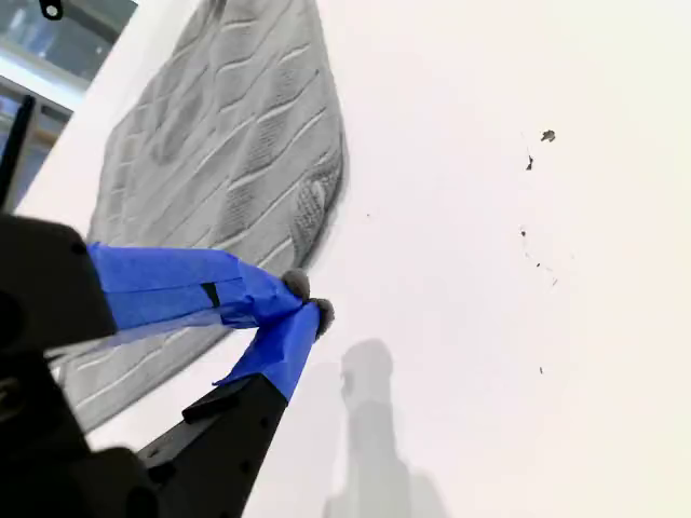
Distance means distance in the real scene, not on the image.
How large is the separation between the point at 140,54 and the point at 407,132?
0.54 metres

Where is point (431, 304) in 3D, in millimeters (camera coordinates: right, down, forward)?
(25, 14, 149)

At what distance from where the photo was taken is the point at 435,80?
0.590 ft

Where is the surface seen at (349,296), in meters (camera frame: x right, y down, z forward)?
(0.000, 0.014, 0.177)

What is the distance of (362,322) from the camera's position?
0.17 meters

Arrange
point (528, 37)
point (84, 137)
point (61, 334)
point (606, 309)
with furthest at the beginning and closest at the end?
point (84, 137) > point (528, 37) > point (606, 309) > point (61, 334)

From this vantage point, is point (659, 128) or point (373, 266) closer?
point (659, 128)

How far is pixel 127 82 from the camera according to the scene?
1.976 feet

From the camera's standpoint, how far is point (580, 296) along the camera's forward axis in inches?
4.64

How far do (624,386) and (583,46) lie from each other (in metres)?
0.09

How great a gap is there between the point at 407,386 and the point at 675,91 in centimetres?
10.3

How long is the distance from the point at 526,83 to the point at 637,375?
0.09 m

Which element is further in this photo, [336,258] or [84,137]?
[84,137]

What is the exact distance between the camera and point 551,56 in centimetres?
14.6

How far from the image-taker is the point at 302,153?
230mm

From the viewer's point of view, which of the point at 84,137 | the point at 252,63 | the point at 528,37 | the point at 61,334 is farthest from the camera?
the point at 84,137

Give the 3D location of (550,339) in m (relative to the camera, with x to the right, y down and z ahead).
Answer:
(0.049, 0.020, 0.120)

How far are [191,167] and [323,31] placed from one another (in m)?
0.14

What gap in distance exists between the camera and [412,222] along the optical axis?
6.50 inches

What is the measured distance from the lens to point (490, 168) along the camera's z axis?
0.488 ft

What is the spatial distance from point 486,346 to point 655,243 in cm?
4.7

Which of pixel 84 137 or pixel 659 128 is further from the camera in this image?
pixel 84 137

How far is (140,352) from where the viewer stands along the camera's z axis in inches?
11.35
